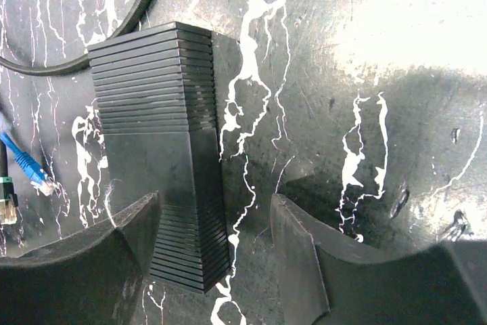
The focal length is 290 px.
Does the TCP fall short of the plug at 6,200 after 100 mm along its heading? Answer: No.
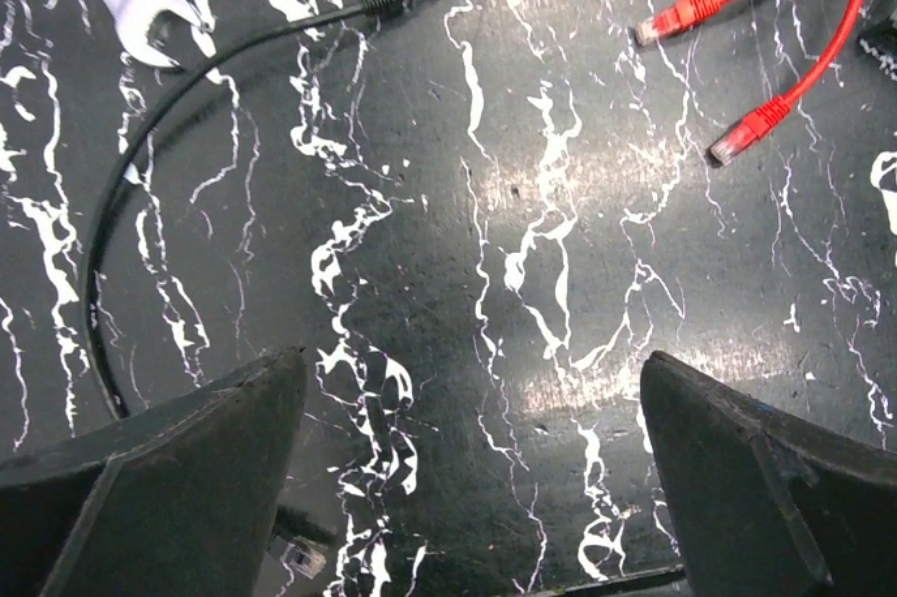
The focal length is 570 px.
Does the TCP fall short of the red plug at 764,117 after 140 mm along its heading? Answer: Yes.
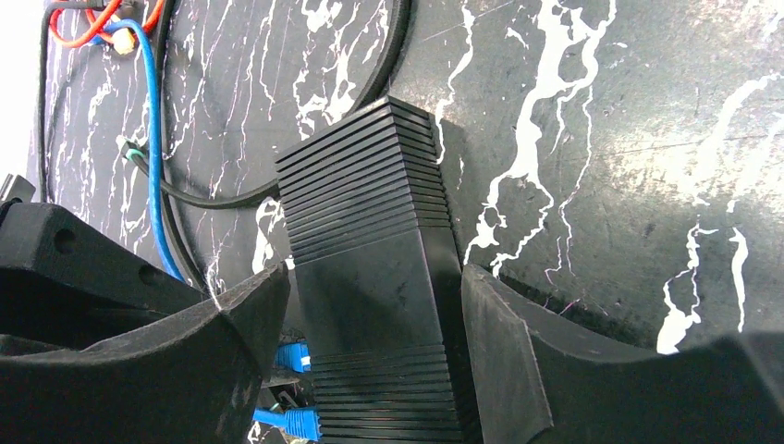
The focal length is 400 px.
Does the TCP fall short of the black ribbed switch at 363,198 after 40 mm along its heading? Answer: No.
